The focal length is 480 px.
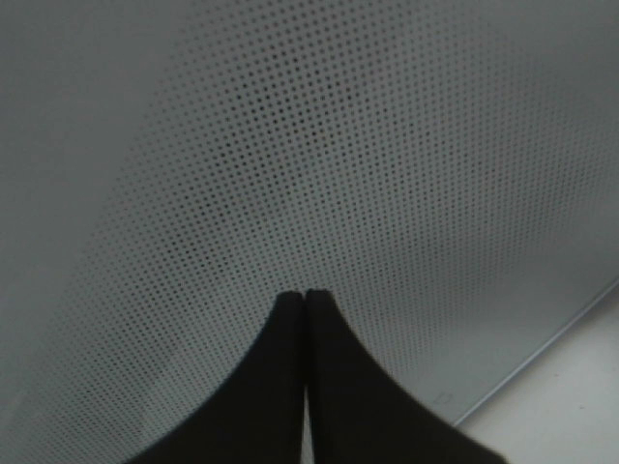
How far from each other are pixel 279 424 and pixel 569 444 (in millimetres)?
202

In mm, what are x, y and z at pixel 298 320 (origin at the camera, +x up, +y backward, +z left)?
(-23, -101, 2)

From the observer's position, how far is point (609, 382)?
0.683ft

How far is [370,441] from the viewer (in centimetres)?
6.1

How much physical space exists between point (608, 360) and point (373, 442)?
0.20 meters

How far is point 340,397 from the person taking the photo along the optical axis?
0.241 ft

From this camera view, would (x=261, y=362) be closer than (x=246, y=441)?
No

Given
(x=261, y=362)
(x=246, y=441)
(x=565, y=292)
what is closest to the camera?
(x=246, y=441)

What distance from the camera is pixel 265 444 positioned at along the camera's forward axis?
6.1 cm

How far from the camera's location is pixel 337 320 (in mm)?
101

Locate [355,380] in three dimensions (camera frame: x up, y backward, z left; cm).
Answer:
(-2.8, -7.9, -0.8)

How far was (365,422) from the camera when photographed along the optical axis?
0.07 meters

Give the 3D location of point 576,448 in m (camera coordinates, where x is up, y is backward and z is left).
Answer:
(-0.103, -0.209, -0.117)

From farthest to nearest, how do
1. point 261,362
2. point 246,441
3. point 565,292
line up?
point 565,292 > point 261,362 > point 246,441

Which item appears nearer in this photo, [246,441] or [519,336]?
[246,441]

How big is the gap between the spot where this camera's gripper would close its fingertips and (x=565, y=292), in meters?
0.16

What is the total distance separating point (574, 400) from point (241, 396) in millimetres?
201

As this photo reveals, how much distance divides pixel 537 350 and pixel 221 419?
215mm

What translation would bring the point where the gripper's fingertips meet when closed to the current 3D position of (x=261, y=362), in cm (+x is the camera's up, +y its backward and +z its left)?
(0.5, 3.6, 0.8)

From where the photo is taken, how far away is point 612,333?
0.703ft

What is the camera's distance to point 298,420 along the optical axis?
2.73 inches

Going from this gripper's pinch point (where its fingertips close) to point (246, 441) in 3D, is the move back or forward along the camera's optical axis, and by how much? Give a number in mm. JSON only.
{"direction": "back", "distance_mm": 59}

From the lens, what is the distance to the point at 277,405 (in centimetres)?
7.2

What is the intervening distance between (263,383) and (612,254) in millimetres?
210
